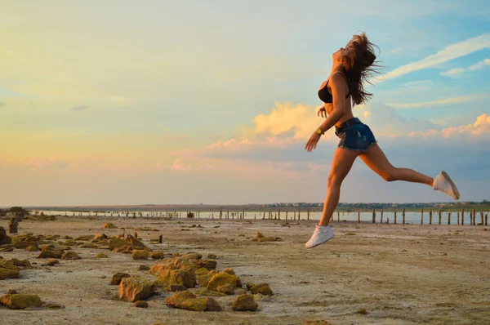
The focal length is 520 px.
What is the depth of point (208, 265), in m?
9.67
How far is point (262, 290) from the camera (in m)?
7.30
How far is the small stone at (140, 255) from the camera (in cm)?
1188.3
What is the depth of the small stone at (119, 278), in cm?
820.3
